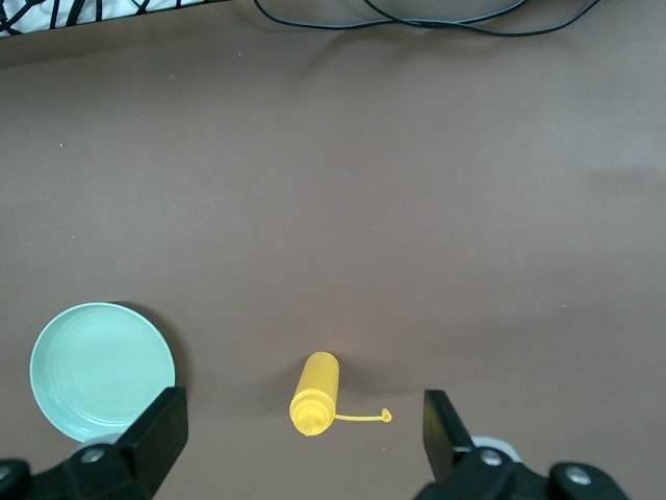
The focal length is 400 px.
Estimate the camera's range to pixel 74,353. It's about 21.8 in away.
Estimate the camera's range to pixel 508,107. It's about 20.8 in away.
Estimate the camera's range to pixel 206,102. It's about 21.2 in away.
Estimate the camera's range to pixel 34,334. It's about 22.2 in away.
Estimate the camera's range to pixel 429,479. It's about 22.0 in away.
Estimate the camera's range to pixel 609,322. It's about 21.2 in away.
